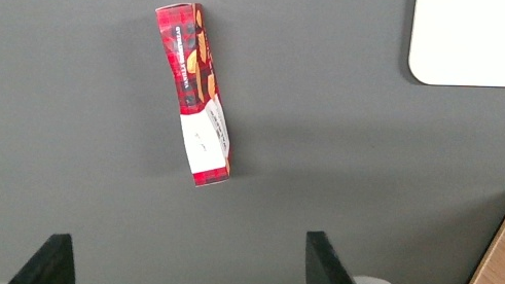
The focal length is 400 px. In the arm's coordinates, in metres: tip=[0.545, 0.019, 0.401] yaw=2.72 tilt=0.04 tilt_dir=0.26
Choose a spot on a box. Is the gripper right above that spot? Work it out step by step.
Box: pixel (193, 94)
Spot straight below the gripper: (212, 95)
Gap right in the image ~ -0.019 m
Gap up in the image ~ 0.011 m
Image right, in the arm's axes = (cos(yaw), sin(yaw)) = (cos(2.72), sin(2.72)) = (-0.912, 0.409)
Image up, in the arm's axes = (-sin(yaw), cos(yaw)) = (-0.409, -0.912)
Move = gap right * image right + gap up * image up = -0.019 * (-0.912, 0.409) + 0.011 * (-0.409, -0.912) = (0.013, -0.018) m
Target = tip + move = (0.545, 0.019) + (0.013, -0.018) = (0.558, 0.001) m
Length of the move = sqrt(0.013**2 + (-0.018)**2) = 0.022 m
Lined up (within 0.02 m)? 0.022 >= 0.02, so no
